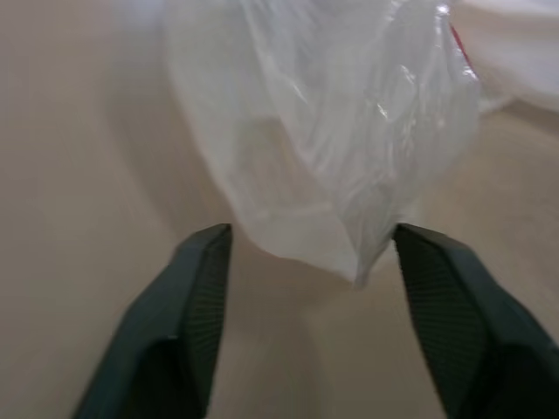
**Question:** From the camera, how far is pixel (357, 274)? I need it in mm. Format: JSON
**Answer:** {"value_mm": 94}

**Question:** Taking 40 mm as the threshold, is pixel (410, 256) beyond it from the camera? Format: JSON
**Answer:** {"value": true}

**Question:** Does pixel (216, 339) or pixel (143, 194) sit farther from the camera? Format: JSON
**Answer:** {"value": "pixel (143, 194)"}

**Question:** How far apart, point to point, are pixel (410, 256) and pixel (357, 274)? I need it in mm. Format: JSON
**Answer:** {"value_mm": 15}

